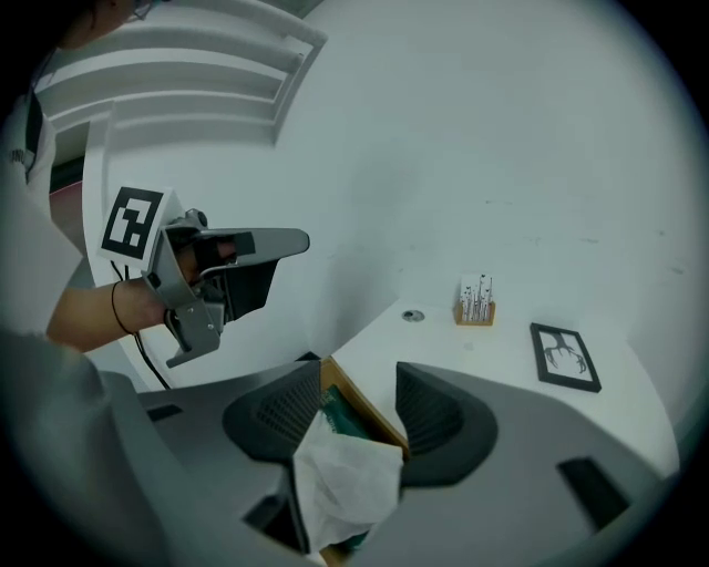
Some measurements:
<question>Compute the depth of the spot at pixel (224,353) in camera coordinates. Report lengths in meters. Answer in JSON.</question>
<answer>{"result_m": 0.720}</answer>
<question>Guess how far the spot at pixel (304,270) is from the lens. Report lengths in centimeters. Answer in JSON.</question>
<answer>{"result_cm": 92.5}</answer>
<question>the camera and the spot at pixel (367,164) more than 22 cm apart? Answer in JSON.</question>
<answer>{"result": true}</answer>
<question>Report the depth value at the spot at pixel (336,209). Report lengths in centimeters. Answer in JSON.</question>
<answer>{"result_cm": 64.7}</answer>
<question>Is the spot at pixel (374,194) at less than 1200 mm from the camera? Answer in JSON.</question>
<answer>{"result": true}</answer>
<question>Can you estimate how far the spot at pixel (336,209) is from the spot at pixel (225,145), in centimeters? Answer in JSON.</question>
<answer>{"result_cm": 78.4}</answer>
